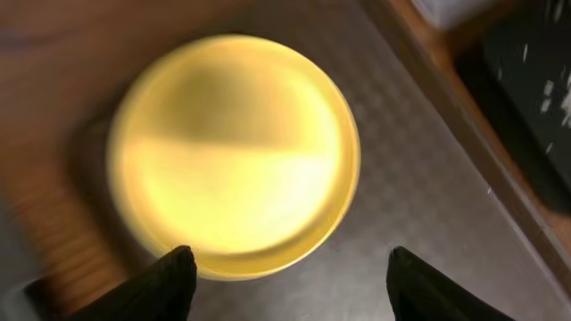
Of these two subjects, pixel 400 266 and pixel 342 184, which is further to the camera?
pixel 342 184

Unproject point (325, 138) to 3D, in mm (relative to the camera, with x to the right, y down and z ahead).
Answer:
(31, -18, 240)

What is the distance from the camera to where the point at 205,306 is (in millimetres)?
233

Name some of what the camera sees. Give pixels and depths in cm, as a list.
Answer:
- plate (235, 147): 23.8 cm

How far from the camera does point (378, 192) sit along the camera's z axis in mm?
245

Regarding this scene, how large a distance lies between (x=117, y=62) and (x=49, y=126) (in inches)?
3.07

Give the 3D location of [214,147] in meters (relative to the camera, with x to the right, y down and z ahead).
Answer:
(-0.060, -0.011, 0.237)

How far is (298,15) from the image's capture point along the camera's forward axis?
254 mm

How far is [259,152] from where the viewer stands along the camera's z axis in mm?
239

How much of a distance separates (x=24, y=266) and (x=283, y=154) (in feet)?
0.719

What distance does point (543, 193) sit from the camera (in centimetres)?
24.4

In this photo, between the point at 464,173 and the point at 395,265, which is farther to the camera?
the point at 464,173

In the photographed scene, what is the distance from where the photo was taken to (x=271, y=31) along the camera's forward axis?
0.252 m

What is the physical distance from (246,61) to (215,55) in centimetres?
2.7

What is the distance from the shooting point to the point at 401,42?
0.254 metres

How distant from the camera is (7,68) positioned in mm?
246
